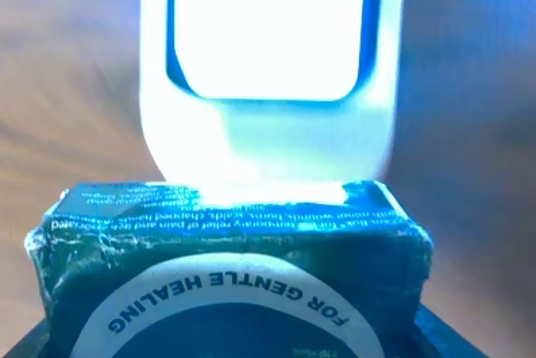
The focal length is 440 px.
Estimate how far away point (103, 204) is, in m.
0.07
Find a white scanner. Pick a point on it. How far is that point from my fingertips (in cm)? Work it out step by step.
Where the fingertips would meet: at (216, 336), depth ≈ 9.5 cm
White scanner: at (270, 7), depth ≈ 14.3 cm
Ahead = object depth - fingertip depth = 14.3 - 9.5 = 4.8 cm
Right of the fingertips ≈ 1.8 cm
Down from the fingertips ≈ -9.0 cm
Straight-line distance = √(ahead² + right² + down²) = √(4.8² + 1.8² + (-9.0)²) = 10.4 cm
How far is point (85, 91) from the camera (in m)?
0.23
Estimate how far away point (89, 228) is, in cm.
6.5
